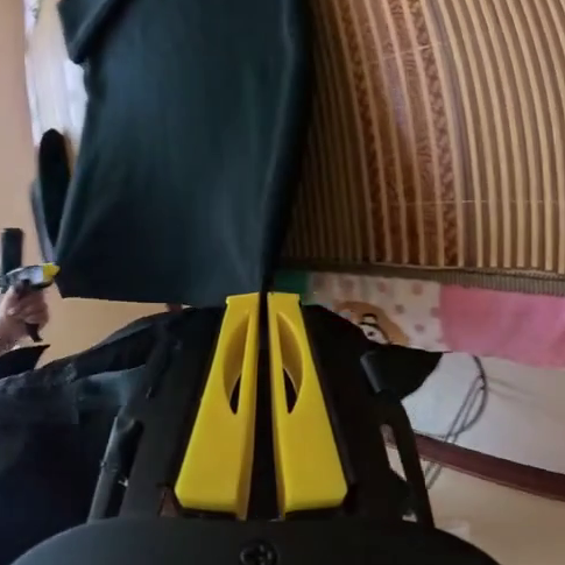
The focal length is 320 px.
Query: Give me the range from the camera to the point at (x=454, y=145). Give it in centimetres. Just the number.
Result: 20.7
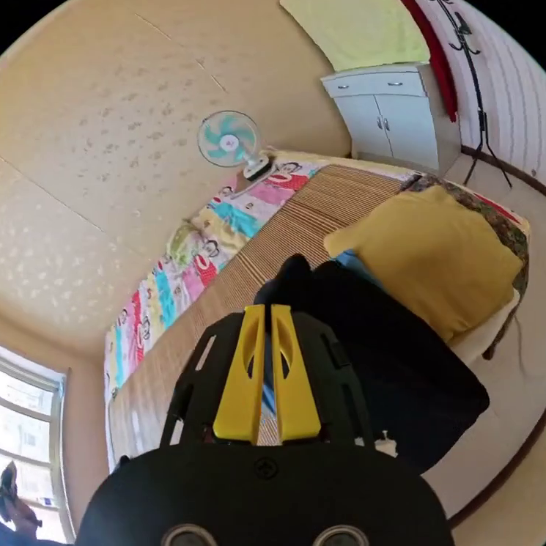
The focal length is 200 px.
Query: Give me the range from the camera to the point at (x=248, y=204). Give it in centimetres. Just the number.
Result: 137.4
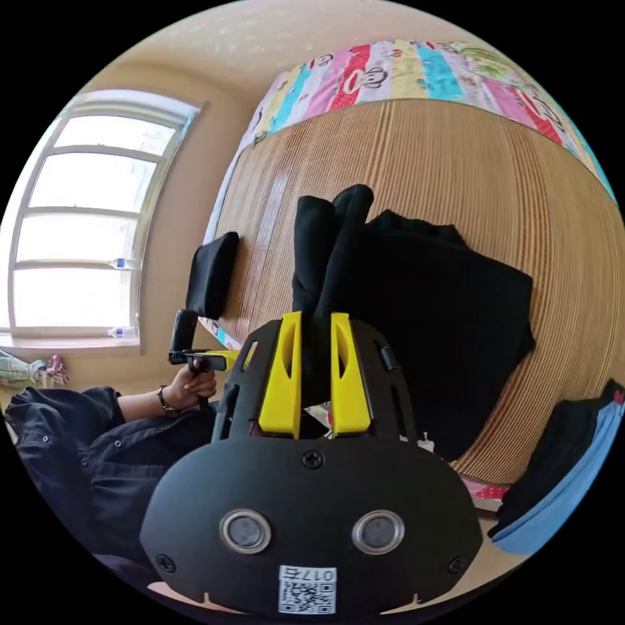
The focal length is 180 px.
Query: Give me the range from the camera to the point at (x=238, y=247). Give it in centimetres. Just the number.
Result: 72.6
